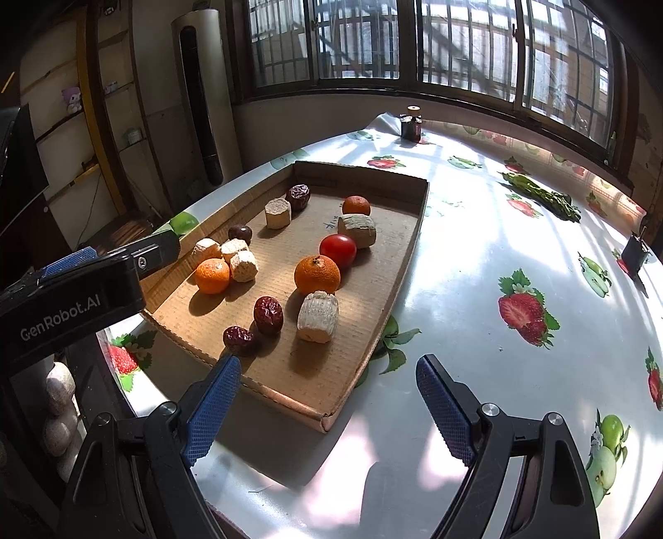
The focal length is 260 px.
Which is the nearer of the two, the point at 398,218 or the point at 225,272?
the point at 225,272

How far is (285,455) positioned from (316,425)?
0.03m

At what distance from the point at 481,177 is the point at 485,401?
42.2cm

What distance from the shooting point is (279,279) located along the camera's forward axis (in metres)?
0.21

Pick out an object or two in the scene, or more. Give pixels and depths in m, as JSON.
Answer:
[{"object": "cherry tomato", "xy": [338, 250], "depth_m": 0.202}, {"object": "pale cut chunk", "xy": [318, 316], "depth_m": 0.158}]

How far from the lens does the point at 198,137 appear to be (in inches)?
54.33

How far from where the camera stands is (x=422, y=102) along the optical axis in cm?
93.4

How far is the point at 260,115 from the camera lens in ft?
4.76

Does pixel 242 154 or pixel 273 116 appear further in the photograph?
pixel 242 154

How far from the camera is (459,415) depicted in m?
0.07

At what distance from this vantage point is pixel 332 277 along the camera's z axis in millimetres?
183

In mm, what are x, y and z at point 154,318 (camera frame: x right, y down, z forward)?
(-117, 22, 143)

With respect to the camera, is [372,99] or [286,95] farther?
[286,95]

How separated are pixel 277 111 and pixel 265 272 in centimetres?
165.0

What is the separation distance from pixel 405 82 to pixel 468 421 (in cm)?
153.0

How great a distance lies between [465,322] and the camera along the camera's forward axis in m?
0.17

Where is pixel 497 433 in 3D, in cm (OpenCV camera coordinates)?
(5.1, 4.4, 5.4)

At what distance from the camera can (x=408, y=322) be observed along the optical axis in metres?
0.18
